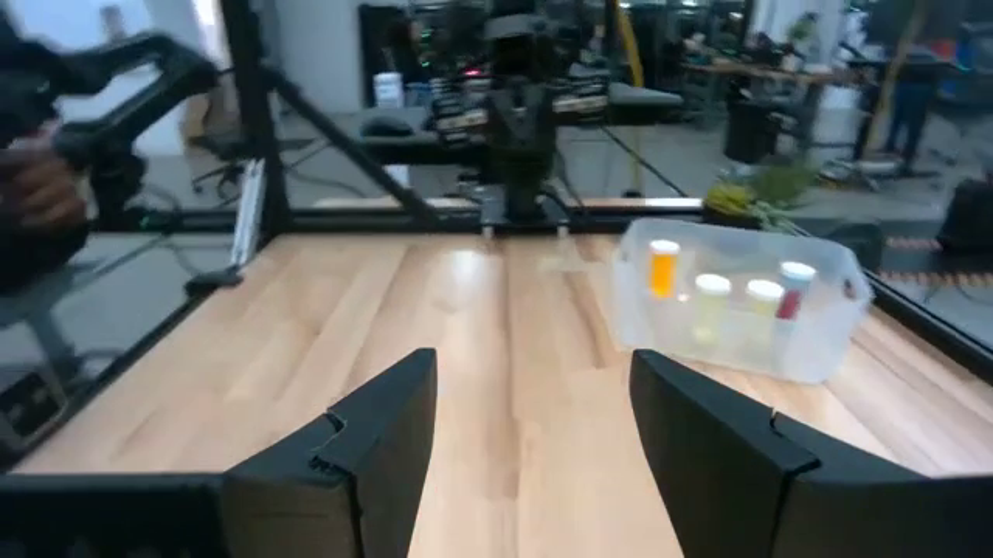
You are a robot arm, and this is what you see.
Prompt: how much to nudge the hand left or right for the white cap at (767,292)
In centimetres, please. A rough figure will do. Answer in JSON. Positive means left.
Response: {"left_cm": -22}

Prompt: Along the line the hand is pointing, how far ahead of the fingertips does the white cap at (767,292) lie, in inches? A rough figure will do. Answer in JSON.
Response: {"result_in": 12}

